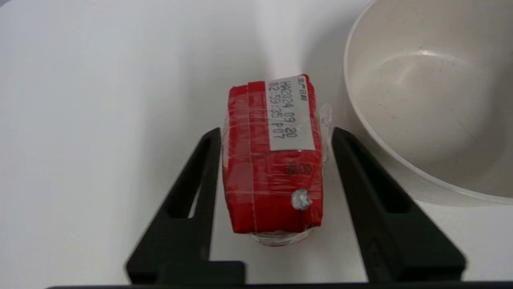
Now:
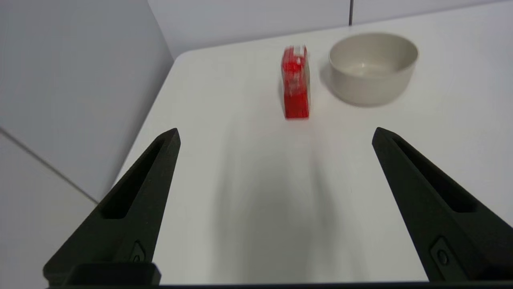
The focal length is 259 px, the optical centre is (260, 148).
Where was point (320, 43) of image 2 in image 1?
out of view
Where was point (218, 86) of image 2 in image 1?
[86, 115]
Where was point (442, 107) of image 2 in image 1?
out of view
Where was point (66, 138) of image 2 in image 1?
out of view
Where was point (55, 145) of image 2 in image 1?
out of view
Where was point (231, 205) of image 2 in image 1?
out of view
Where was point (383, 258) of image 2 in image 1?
out of view
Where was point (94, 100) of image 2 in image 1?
out of view
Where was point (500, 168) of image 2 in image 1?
out of view
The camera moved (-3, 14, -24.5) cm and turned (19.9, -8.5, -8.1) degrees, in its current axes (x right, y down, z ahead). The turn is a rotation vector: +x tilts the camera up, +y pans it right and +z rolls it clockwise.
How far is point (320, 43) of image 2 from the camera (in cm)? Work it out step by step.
Match in image 1: out of view, so can't triangulate
Estimated depth ≈ 49.5 cm
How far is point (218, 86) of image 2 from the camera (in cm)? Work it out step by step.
Match in image 1: (86, 115)
Lens distortion: small
Without the rotation = (86, 115) rotated by (-19.9, 8.5, 8.1) degrees = (137, 185)
Disparity in y = 185 - 86 = 99 px
Pixels from centre = 185 - 148 = 37 px
Depth = (focal length * move down - pixels from centre * move ahead) / disparity = (259 * 14 - 37 * (-24.5)) / 99 = (3626 - (-906.5)) / 99 = 4532.5 / 99 = 45.8 cm
